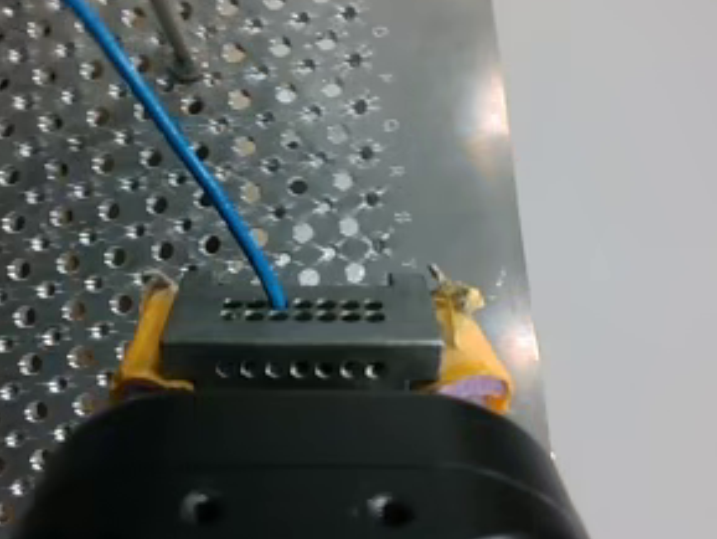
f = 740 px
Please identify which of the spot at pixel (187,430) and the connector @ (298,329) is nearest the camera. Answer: the spot at pixel (187,430)
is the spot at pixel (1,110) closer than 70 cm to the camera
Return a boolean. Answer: true
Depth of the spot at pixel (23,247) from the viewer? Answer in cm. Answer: 31.2 cm
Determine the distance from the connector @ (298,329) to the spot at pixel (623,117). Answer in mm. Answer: 279 mm
